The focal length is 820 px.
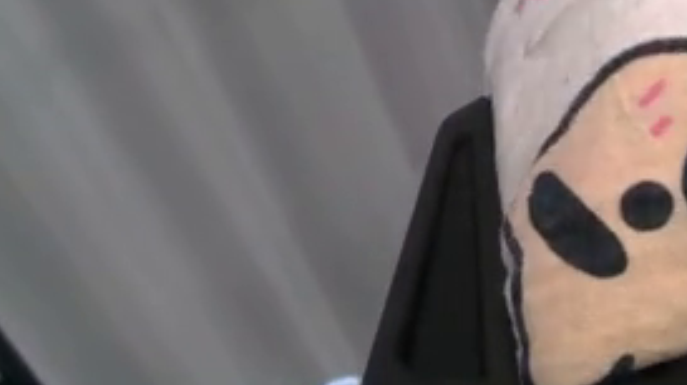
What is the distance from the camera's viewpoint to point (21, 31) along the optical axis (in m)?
1.108

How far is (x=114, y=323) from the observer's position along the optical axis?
134.0cm

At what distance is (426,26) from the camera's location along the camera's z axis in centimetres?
127.4

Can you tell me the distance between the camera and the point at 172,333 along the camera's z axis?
1379 millimetres

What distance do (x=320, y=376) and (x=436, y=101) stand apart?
545 mm

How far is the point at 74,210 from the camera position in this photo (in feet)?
4.074

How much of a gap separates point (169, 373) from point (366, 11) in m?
0.680

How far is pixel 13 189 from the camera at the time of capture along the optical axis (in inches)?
47.24

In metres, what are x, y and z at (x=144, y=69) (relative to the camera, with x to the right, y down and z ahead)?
(-0.275, -0.175, 1.180)

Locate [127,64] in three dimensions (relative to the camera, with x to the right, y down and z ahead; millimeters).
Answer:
(-297, -180, 1171)

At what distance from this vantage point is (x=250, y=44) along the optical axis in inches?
47.67

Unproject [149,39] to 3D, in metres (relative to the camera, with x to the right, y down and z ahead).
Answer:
(-0.265, -0.215, 1.163)

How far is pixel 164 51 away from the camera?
1.178m

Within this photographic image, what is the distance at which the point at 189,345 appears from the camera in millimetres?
1399
